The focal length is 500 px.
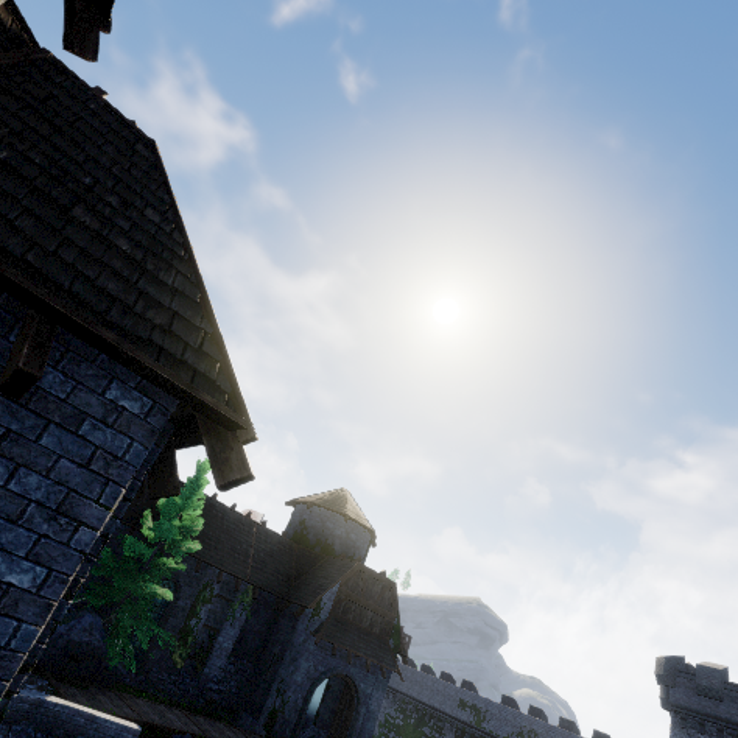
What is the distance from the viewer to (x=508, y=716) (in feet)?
138

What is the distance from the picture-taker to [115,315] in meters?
3.77

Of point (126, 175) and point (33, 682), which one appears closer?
point (126, 175)

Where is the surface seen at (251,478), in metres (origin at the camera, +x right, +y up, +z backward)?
(-0.97, -0.90, -3.94)

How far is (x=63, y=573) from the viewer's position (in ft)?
11.5

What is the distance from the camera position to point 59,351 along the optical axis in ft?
12.5

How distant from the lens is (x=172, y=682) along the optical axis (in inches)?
860

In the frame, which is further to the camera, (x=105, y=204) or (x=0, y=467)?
(x=105, y=204)

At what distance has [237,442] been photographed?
401cm

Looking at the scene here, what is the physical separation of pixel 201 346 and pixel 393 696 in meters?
59.0

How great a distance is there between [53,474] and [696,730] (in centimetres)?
4269

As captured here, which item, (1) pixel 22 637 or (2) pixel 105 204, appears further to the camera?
(2) pixel 105 204

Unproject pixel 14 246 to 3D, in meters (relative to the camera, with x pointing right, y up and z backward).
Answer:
(-2.53, 0.86, -3.44)

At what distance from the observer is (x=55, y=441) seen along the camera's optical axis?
3.65m

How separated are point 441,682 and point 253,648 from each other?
3166 cm

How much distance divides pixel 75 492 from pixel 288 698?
24.0 m

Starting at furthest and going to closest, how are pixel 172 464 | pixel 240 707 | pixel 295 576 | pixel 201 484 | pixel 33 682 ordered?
pixel 295 576 → pixel 240 707 → pixel 201 484 → pixel 33 682 → pixel 172 464

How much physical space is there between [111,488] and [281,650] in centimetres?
2488

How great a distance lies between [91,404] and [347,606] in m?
25.1

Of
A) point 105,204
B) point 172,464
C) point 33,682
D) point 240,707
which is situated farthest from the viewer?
point 240,707

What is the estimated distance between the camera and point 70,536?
3.58m

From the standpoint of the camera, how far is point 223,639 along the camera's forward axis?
78.2 feet

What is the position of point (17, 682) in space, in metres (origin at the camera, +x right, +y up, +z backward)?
(-2.80, -2.50, -3.61)
